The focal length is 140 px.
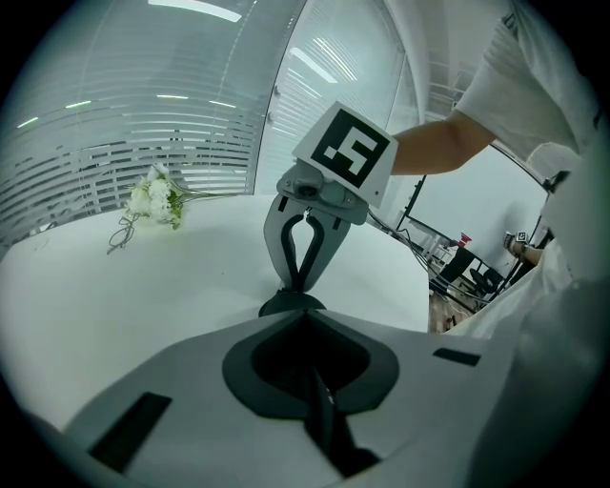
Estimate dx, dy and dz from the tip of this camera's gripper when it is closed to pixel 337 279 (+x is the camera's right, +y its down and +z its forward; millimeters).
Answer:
(50, 14, 145)

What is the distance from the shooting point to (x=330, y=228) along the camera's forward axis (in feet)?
0.525

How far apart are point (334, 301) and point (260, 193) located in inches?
19.11

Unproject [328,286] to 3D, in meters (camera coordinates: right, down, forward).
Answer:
(0.038, 0.073, 0.234)

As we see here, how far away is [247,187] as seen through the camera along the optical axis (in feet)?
1.605

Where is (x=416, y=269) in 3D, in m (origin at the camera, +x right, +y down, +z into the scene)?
(0.343, 0.083, 0.382)

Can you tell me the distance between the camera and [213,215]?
1.012 ft

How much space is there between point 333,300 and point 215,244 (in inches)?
8.79

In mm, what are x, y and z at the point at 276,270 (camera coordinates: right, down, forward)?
(-35, 33, 168)

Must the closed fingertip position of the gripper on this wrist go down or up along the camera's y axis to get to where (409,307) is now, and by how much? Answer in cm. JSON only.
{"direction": "down", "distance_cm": 7.7}

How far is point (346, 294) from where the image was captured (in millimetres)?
228

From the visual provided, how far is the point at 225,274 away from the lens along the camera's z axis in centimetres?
19.3

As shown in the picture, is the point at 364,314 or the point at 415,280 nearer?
the point at 364,314

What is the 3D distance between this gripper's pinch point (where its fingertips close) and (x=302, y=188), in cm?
10.8

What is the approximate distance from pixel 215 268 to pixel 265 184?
426mm

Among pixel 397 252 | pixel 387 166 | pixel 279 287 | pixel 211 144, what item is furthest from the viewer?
pixel 397 252

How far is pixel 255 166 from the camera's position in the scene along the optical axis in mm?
465

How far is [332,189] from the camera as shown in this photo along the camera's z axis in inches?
5.37

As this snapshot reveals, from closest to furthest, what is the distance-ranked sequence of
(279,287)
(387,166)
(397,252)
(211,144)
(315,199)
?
(387,166), (315,199), (279,287), (211,144), (397,252)

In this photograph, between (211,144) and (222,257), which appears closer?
(222,257)

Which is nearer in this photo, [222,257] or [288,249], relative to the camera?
[288,249]

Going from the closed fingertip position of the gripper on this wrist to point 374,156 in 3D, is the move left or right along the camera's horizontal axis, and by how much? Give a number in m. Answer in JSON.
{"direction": "right", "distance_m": 0.053}

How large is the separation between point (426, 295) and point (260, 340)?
401 mm

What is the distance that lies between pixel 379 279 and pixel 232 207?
420 millimetres

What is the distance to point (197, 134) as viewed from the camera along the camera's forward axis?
0.278 metres

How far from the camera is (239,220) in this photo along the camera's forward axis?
326 millimetres

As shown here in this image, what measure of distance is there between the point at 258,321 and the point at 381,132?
0.184 m
